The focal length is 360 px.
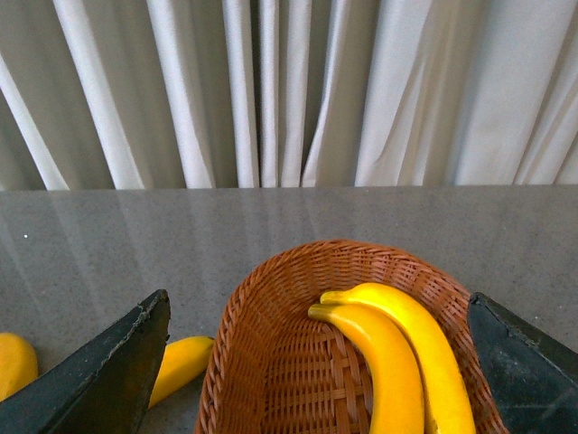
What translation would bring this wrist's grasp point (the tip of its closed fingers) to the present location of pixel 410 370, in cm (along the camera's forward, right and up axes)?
(18.7, 9.0, -9.7)

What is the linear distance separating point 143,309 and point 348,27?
55.5 cm

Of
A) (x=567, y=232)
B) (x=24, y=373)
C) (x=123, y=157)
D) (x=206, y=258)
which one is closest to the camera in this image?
(x=24, y=373)

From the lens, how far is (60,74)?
59.8 cm

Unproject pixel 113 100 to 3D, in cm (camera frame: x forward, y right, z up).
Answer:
(58.1, -28.6, 19.6)

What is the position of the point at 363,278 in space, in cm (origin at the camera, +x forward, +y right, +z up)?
(41.2, 8.5, -6.5)

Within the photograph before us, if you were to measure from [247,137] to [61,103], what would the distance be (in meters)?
0.329

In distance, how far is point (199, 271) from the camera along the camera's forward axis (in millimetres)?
481

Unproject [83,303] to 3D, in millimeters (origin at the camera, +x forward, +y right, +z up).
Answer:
(433, -249, -99)

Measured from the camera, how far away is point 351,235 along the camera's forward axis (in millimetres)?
548

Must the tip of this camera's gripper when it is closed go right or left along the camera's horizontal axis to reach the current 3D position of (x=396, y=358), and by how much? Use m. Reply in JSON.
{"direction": "right", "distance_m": 0.080}

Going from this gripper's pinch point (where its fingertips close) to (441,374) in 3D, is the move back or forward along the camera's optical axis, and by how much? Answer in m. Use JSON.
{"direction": "forward", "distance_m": 0.186}

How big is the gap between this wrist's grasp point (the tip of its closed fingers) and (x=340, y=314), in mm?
270

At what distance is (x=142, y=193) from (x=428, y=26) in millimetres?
549

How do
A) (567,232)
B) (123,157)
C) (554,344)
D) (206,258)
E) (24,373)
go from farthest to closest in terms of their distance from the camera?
(123,157) > (567,232) > (206,258) > (24,373) > (554,344)

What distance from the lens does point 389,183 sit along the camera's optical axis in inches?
26.72

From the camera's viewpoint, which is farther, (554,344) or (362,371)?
(362,371)

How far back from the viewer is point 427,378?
0.288m

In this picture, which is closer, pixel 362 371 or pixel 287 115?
pixel 362 371

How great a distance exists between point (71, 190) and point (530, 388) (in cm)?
76.9

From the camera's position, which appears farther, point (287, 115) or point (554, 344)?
point (287, 115)

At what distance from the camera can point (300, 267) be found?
0.404m

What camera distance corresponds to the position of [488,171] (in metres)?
0.658

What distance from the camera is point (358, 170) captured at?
0.666 m

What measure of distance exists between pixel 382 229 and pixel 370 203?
0.081m

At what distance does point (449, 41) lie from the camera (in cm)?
53.6

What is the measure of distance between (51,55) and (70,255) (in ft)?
1.097
